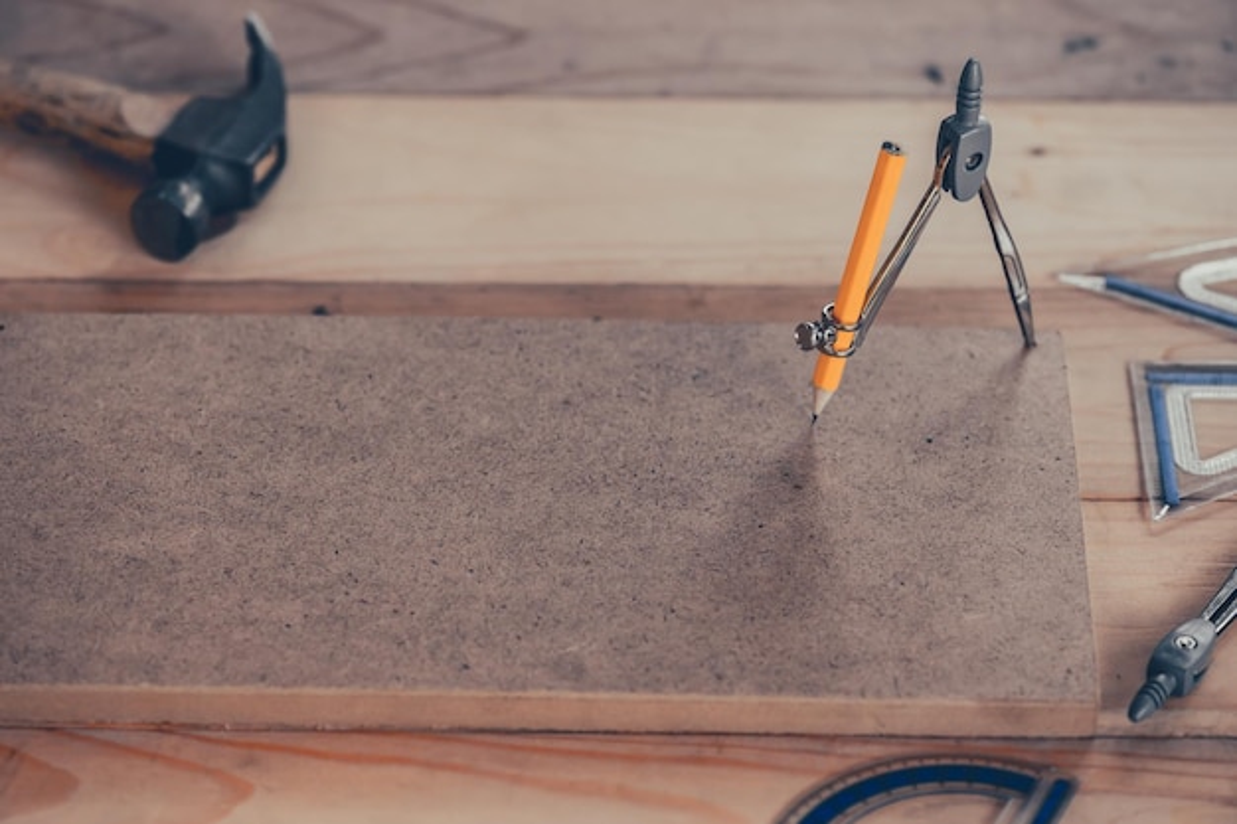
range to the hammer head = 79cm
range to the measuring tool at (961, 186) = 69cm
range to the orange pencil = 68cm
range to point (186, 617) = 69cm
range to point (643, 625) = 68cm
range to point (655, 275) = 80cm
